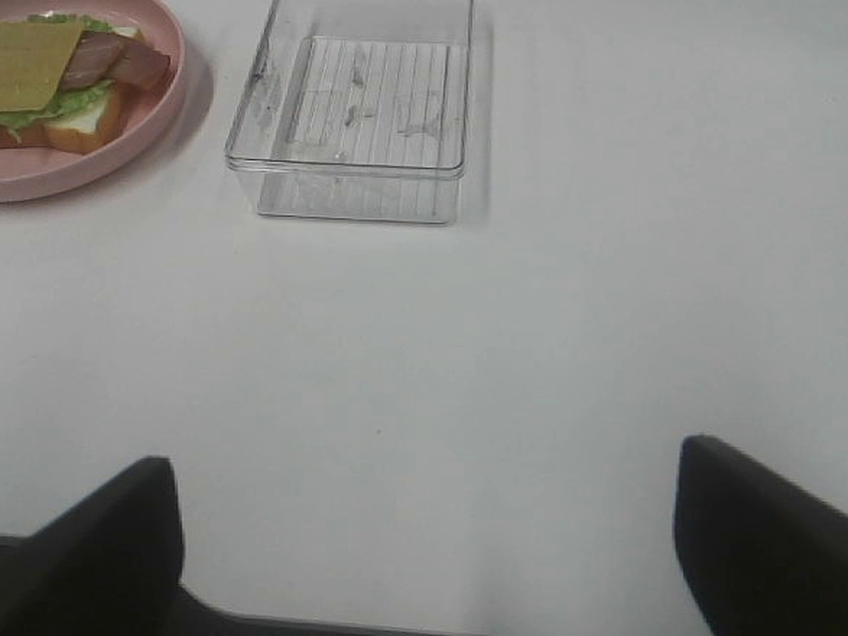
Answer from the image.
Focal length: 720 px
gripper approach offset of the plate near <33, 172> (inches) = 13.7
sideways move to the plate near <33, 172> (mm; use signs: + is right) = -226
